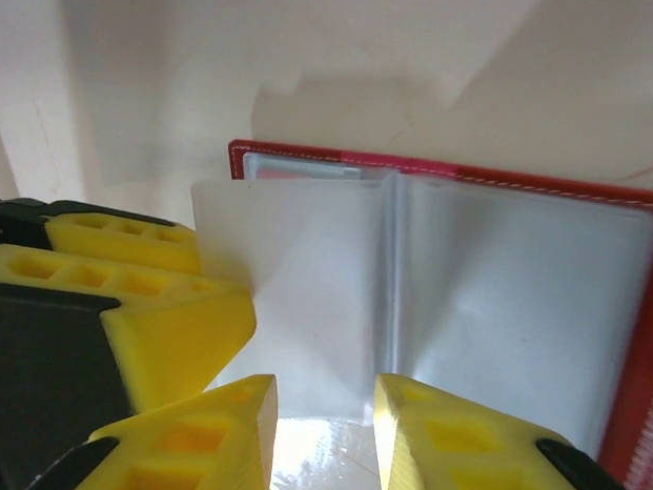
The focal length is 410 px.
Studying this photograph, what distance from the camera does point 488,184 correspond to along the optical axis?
0.108 metres

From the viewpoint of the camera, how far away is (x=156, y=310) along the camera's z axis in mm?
90

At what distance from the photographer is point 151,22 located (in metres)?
0.199

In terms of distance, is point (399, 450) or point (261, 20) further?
point (261, 20)

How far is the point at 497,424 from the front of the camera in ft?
0.223

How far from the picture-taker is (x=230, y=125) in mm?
179

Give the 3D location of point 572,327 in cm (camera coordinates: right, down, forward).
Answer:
(5.8, 1.9, 9.7)

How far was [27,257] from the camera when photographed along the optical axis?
98 mm

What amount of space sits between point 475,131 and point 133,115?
21.0cm

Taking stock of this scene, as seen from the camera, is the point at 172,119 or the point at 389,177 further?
the point at 172,119

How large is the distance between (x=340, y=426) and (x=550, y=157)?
14.7 centimetres

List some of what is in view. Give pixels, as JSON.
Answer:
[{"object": "upright clear leaf", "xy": [302, 268]}]

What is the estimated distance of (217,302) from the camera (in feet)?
0.340

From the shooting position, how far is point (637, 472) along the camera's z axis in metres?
0.098

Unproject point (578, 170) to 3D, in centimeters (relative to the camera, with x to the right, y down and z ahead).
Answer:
(5.7, -1.7, 9.4)

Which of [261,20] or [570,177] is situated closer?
[570,177]

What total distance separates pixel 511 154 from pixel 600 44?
0.028 meters

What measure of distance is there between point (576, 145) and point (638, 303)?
3.7cm
